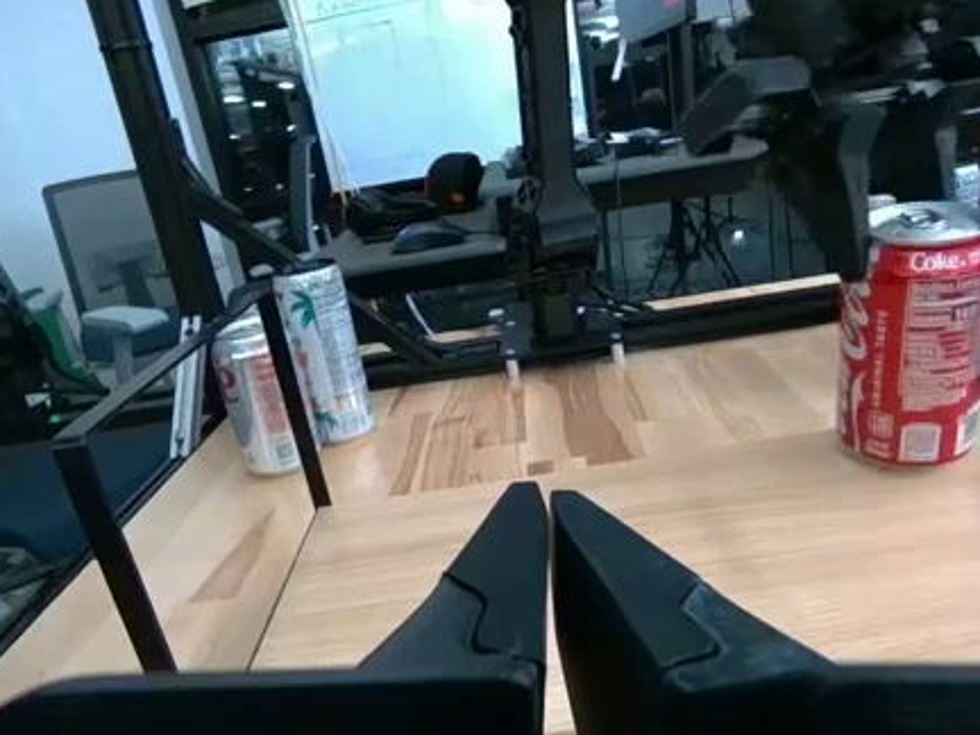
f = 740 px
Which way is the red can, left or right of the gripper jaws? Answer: Right for the red can.
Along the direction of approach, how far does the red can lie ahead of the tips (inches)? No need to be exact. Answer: It's 10 in.
